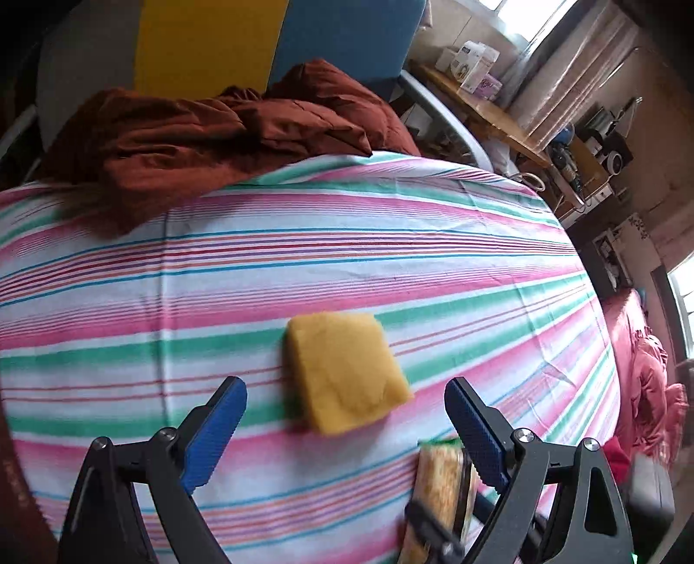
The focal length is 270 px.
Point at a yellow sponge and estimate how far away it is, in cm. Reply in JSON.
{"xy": [350, 378], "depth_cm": 15.0}
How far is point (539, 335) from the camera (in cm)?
26.1
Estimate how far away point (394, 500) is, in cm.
14.6
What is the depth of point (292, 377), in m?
0.161
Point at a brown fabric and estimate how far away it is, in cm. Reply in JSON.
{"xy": [155, 153], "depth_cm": 14.1}
